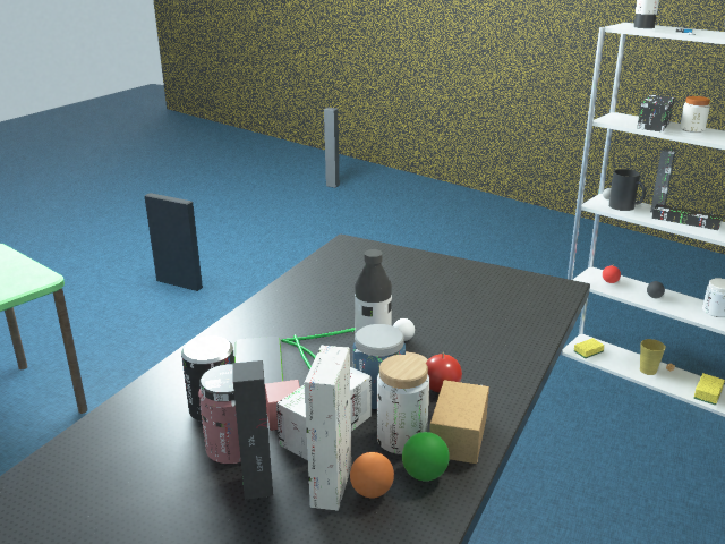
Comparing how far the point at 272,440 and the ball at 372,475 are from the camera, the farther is the point at 272,440.
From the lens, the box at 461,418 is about 996 mm away.
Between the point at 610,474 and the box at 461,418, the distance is 1230 mm.
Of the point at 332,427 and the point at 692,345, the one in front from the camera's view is the point at 332,427.
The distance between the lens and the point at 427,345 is 1280 mm.
